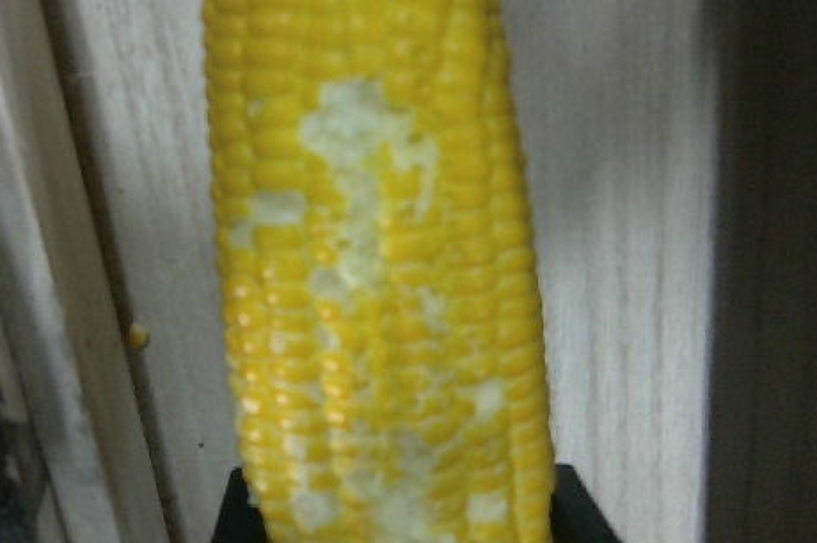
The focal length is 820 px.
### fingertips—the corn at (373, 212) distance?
73 millimeters in a straight line.

